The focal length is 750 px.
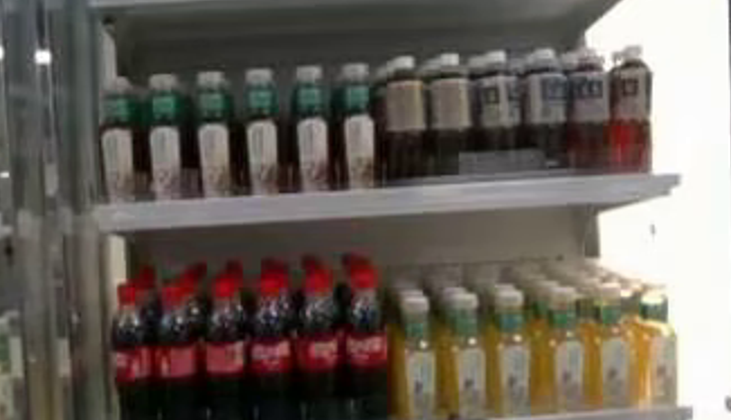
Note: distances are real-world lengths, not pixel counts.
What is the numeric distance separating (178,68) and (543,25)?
0.707m

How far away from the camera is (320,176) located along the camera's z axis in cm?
115.0

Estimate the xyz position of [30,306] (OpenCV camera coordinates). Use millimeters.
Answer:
(-447, 127, 944)

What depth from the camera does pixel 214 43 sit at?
54.90 inches

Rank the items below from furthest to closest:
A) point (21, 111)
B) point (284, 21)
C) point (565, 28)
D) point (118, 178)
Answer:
point (565, 28)
point (284, 21)
point (118, 178)
point (21, 111)

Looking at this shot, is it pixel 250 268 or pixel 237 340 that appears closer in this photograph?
pixel 237 340

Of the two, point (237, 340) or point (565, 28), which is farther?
point (565, 28)

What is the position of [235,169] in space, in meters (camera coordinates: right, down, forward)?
(-0.206, -0.062, 1.161)

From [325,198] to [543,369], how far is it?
1.369ft

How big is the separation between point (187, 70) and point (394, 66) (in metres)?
0.444

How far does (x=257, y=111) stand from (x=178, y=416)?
1.577ft

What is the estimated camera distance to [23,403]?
0.946 metres

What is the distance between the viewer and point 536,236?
1502 millimetres

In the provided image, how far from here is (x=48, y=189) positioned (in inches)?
38.54

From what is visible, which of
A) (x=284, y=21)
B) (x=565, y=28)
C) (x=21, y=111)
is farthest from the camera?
(x=565, y=28)

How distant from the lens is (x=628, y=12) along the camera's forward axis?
5.189 feet

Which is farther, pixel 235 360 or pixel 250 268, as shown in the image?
pixel 250 268

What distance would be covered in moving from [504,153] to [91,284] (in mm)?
657

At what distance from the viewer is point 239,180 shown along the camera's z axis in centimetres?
115.8

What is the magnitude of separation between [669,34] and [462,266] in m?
0.637

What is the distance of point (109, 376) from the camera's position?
1.064 m

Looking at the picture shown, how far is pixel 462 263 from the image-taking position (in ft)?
4.860

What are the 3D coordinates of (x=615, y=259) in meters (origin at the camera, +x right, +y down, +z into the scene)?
(0.482, 0.100, 1.512)
